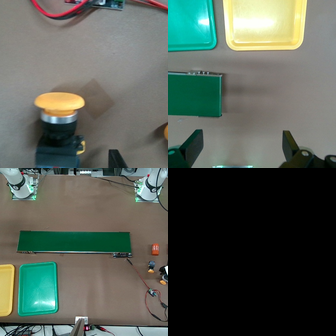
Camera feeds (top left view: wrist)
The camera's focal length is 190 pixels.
The orange button near x=58, y=142: offset from the fingertips, in the hand frame? Tell me briefly. 4 millimetres right, 18 millimetres up and 16 millimetres back in the gripper frame.
